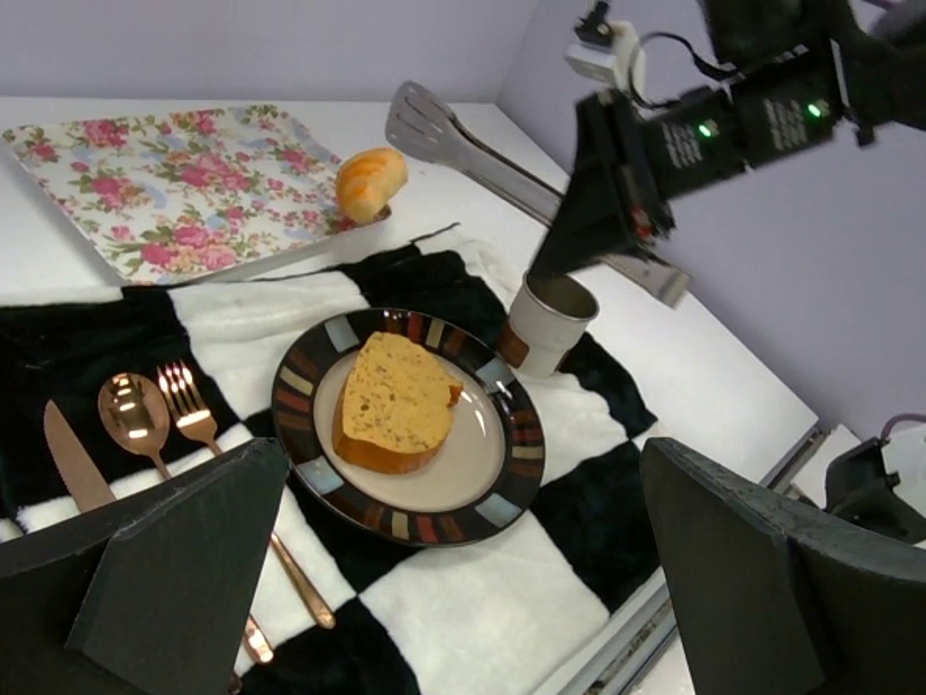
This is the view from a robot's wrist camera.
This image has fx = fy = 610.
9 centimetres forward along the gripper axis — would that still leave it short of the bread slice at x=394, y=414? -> yep
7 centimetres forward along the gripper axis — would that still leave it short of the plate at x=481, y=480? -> yep
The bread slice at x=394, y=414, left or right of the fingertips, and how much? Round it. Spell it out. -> six centimetres left
